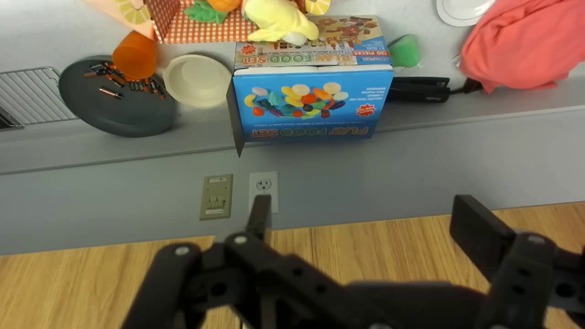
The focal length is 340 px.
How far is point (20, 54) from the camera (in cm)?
70.4
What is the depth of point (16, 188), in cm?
83.8
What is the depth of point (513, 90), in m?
0.83
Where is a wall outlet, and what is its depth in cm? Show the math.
Location: (263, 179)
Edges: (249, 192), (277, 192)
Size in pixels = 277 - 249 = 28 px
Real size ≈ 6.5 cm
Depth = focal length · real size / size in pixels = 340 · 6.5 / 28 = 78.9 cm
